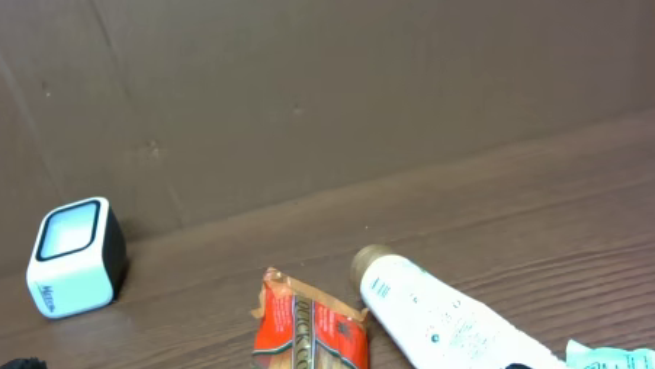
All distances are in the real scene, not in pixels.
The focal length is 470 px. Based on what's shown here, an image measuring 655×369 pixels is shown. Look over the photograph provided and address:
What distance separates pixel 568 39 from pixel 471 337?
1.545 ft

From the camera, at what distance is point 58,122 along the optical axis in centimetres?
57.9

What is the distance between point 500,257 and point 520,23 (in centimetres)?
32.0

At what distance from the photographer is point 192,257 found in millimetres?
556

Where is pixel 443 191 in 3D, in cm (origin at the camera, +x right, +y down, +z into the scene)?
(13.3, 0.9, 57.2)

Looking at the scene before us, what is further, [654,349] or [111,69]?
[111,69]

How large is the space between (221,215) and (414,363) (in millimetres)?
405

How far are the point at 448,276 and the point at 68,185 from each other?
0.504 meters

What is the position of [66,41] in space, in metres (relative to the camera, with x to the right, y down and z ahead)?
(-0.316, -0.174, 0.545)

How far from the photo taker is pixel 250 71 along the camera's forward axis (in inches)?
23.07

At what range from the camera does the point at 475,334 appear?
0.946 ft

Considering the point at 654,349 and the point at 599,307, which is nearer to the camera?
the point at 654,349

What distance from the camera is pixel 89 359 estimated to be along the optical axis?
1.349 feet

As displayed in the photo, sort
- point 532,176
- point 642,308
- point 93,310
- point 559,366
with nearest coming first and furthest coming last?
point 559,366
point 642,308
point 93,310
point 532,176

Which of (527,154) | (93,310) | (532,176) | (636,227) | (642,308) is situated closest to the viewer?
(642,308)

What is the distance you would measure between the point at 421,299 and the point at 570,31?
452mm

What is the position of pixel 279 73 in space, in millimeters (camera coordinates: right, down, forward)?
(-61, -137, 591)

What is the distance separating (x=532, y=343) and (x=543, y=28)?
0.459 meters

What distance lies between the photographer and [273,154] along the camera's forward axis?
0.629m

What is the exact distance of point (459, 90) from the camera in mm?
627

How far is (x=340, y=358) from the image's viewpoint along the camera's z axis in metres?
0.303

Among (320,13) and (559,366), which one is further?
(320,13)

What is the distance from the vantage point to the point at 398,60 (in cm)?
60.3
